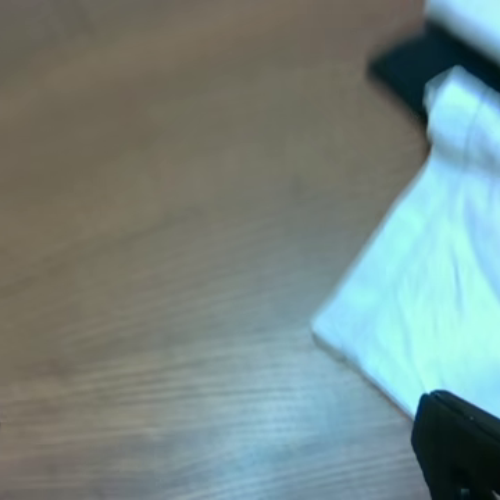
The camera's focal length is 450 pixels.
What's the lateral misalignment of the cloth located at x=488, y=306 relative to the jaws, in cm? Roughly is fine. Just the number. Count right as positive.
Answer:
17
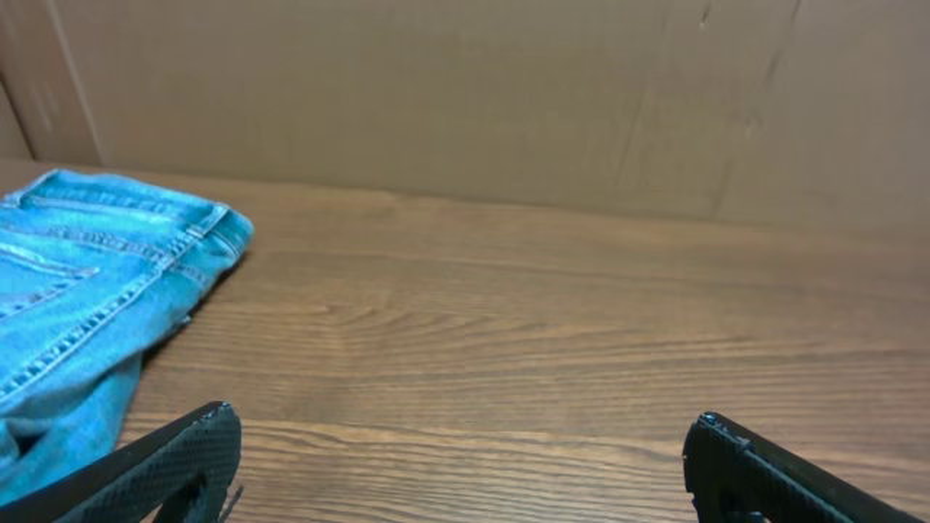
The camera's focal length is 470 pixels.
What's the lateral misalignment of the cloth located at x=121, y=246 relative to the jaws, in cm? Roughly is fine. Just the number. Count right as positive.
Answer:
-27
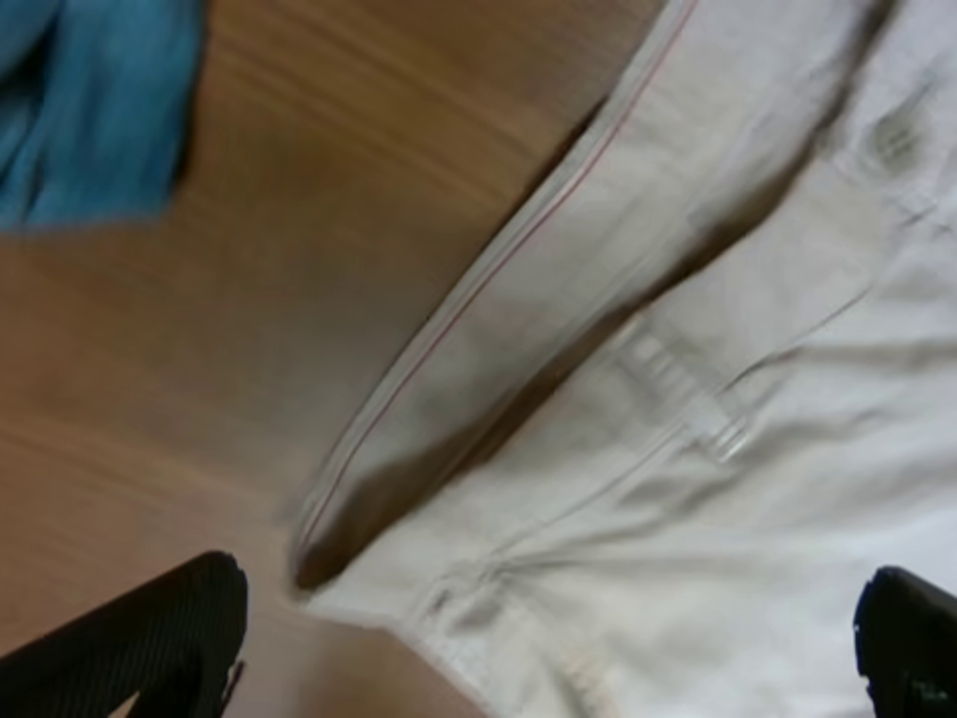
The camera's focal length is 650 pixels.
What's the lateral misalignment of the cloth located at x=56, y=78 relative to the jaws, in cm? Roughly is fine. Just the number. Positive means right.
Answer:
-12
